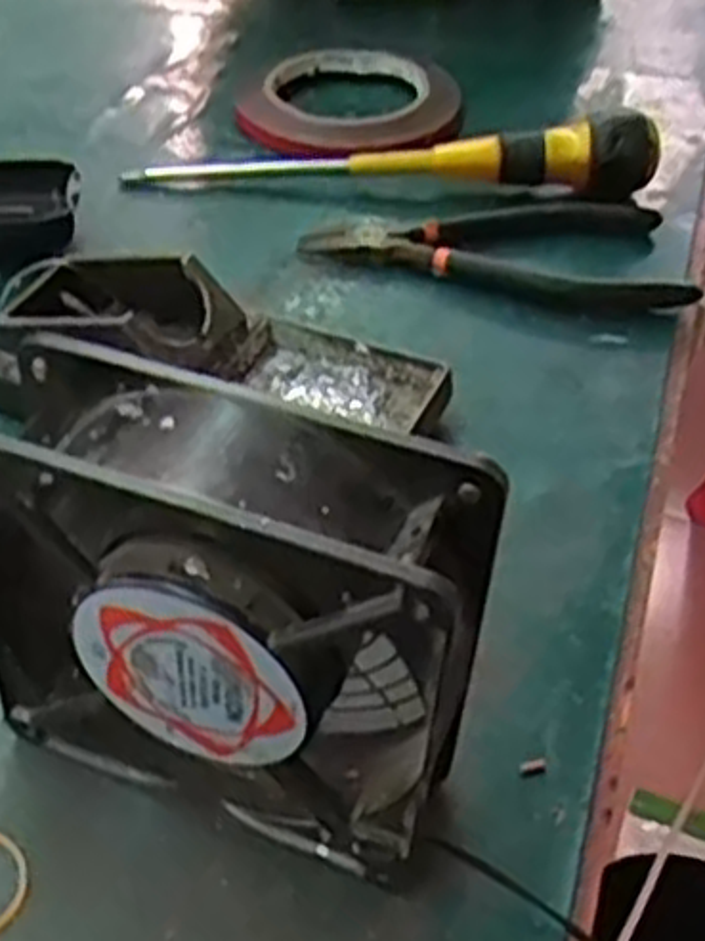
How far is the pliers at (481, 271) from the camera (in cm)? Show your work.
Edges: (300, 239), (649, 239)
Real size across the view ≈ 14.8 cm
Size in the image = 649 - 300 = 349 px
Focal length ≈ 1160 px
Depth = focal length × real size / size in the image = 1160 × 14.8 / 349 = 49.2 cm
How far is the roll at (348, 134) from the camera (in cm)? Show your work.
Edges: (235, 108), (462, 94)
Real size across the view ≈ 11.6 cm
Size in the image = √((462 - 235)² + (108 - 94)²) = 227 px
Depth = focal length × real size / size in the image = 1160 × 11.6 / 227 = 59.3 cm
